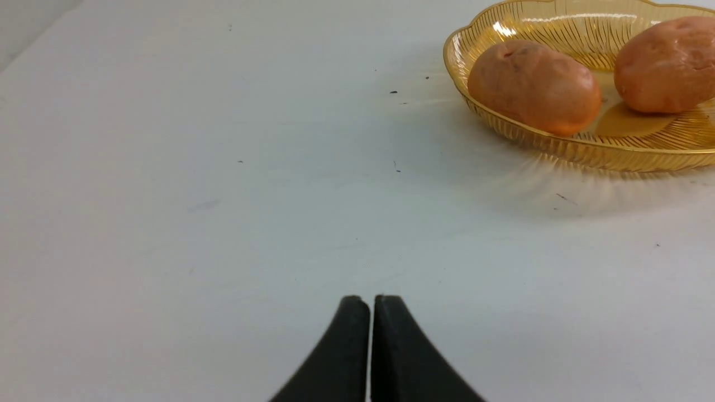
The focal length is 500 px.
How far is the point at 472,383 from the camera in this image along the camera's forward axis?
0.763 ft

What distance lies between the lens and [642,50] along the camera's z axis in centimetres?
35.3

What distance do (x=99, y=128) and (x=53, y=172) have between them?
0.060 meters

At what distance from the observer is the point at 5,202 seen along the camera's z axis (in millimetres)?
353

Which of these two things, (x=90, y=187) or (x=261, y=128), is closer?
(x=90, y=187)

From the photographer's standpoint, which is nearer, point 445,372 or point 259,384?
point 445,372

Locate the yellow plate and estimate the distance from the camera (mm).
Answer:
(559, 148), 317 mm

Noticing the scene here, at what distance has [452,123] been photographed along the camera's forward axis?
1.294 ft

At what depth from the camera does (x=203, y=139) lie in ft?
1.302

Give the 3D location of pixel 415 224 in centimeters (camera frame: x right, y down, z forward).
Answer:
(3.5, 1.0, 31.3)

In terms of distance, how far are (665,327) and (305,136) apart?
266 mm

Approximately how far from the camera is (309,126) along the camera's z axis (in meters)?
0.403

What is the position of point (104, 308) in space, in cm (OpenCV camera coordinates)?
(-14.0, 5.6, 27.9)

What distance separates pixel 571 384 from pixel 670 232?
12.7cm

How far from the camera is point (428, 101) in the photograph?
16.57 inches

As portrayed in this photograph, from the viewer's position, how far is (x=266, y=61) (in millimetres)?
493

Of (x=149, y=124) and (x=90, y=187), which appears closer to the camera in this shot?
(x=90, y=187)

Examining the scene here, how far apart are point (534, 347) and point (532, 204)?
0.106 metres
